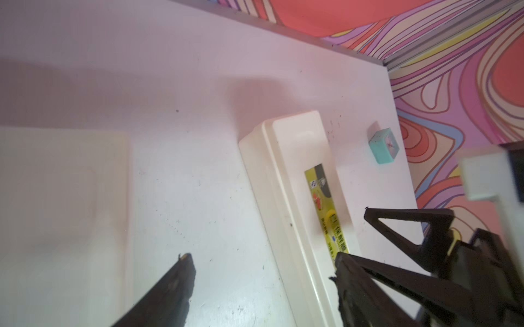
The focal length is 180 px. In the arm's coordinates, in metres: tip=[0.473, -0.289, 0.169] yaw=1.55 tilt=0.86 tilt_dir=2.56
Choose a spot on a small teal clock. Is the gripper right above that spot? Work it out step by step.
Small teal clock: at (383, 143)
Spot straight below the gripper: (197, 231)
Offset right in the picture: about 0.382 m
Offset up in the picture: about 0.155 m
Picture right, in the arm's axes = (cos(yaw), sin(yaw)) = (cos(1.55), sin(1.55)) = (0.021, 1.000)
Picture up, in the arm's axes = (-sin(yaw), cos(yaw)) = (-1.000, 0.021)
Move = offset right * picture right + offset up * picture up = 0.382 * (0.021, 1.000) + 0.155 * (-1.000, 0.021) = (-0.147, 0.385) m
Goal = tip + move = (0.473, -0.289) + (-0.147, 0.385) = (0.326, 0.096) m
Length of the move = sqrt((-0.147)^2 + 0.385^2) = 0.412 m
Lined up (within 0.02 m)? 0.412 >= 0.02, so no
